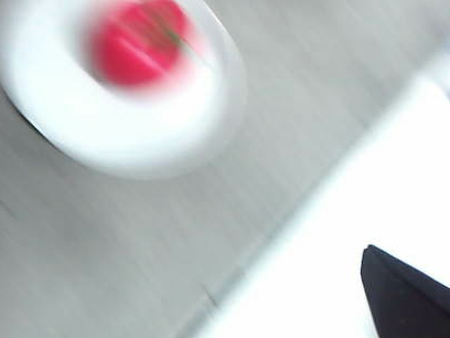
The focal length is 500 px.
Input: Determine the axial distance between the fingertips and the tomato @ (136, 41). Measure in inches. Just the number.
Output: 10.4
Input: how to center the jaws on the tomato @ (136, 41)? left or right, up or down, how much
Measure in inches. Just the number. Use signs: + is right and up.
Output: -1.3, +0.4
